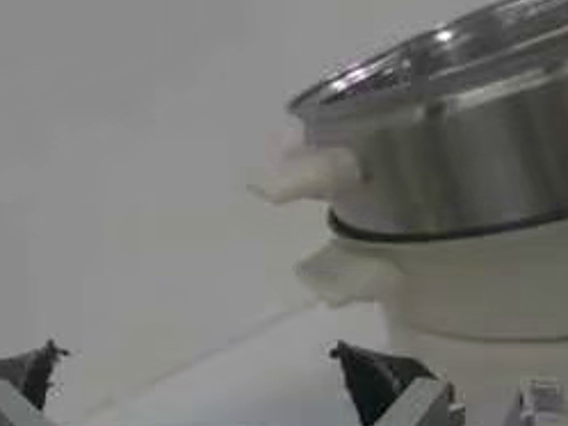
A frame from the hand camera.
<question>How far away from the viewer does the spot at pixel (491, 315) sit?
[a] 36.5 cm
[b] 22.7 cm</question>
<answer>a</answer>
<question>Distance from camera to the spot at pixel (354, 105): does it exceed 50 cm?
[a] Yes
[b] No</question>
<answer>b</answer>
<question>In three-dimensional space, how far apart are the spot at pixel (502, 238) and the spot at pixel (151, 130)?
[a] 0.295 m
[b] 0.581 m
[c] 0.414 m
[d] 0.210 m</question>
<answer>c</answer>
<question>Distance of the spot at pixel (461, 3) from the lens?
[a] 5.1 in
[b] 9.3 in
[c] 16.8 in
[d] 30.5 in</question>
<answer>d</answer>
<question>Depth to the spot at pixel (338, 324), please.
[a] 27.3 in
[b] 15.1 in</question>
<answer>a</answer>
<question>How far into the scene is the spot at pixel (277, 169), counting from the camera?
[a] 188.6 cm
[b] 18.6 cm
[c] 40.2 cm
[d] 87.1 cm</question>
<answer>c</answer>
